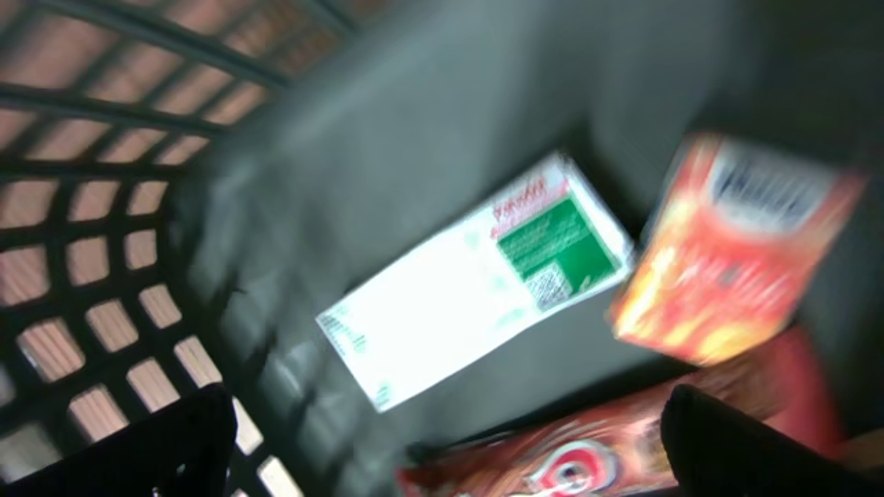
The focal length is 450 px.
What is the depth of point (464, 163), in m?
0.191
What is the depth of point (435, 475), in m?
0.210
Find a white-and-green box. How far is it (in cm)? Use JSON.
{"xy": [477, 278], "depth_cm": 17.4}
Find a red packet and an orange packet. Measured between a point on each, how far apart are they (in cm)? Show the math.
Red packet: at (594, 449), depth: about 17.4 cm
Orange packet: at (732, 240), depth: about 14.8 cm
Offset across the image: about 8.9 cm
Depth offset = 17.4 - 14.8 = 2.6 cm
Total distance = sqrt(offset across the image^2 + depth offset^2) = sqrt(8.9^2 + 2.6^2) = 9.3 cm
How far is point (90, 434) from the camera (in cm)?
16.6
